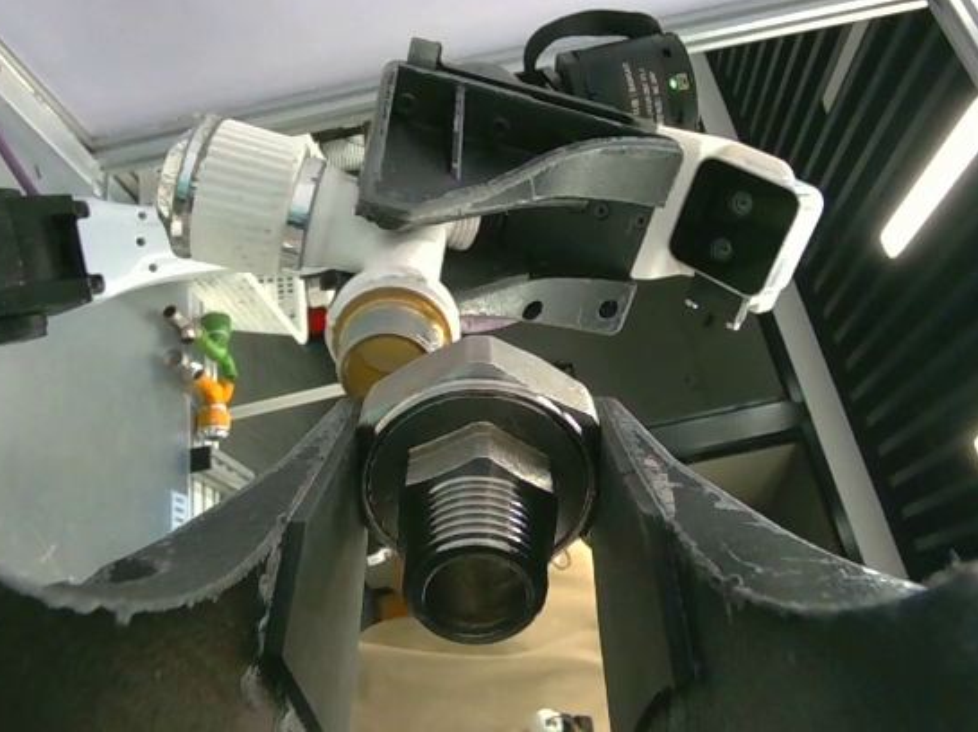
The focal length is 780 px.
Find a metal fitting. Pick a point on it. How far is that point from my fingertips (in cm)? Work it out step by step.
Where the fingertips would meet: pixel (481, 401), depth ≈ 14.9 cm
Metal fitting: pixel (476, 422), depth ≈ 11.9 cm
Ahead = object depth - fingertip depth = 11.9 - 14.9 = -3.0 cm
Right of the fingertips ≈ 0.0 cm
Down from the fingertips ≈ 0.0 cm
Straight-line distance = sqrt(ahead^2 + right^2 + down^2) = sqrt((-3.0)^2 + 0.0^2 + 0.0^2) = 3.0 cm
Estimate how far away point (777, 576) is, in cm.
6.3
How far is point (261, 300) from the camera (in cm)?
100.9
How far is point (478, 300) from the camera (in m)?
0.229
